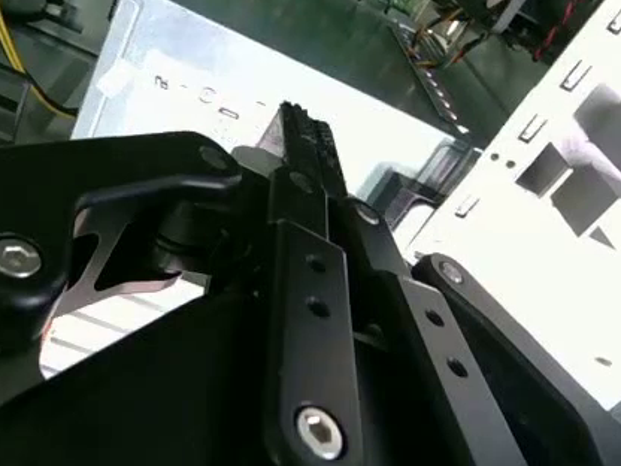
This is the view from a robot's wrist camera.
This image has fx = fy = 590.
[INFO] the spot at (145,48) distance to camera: 201 millimetres.
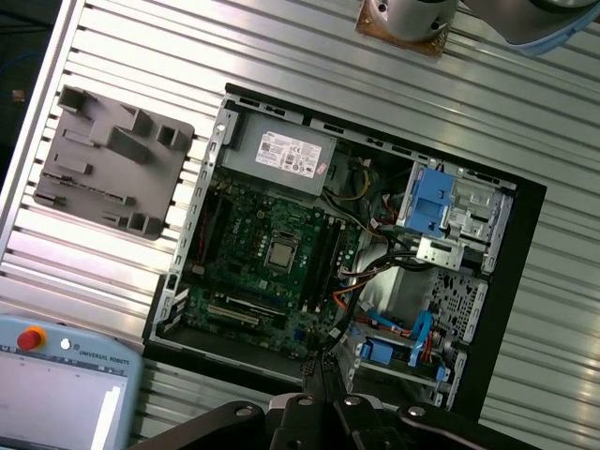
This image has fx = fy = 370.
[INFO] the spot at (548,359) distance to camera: 647 millimetres.
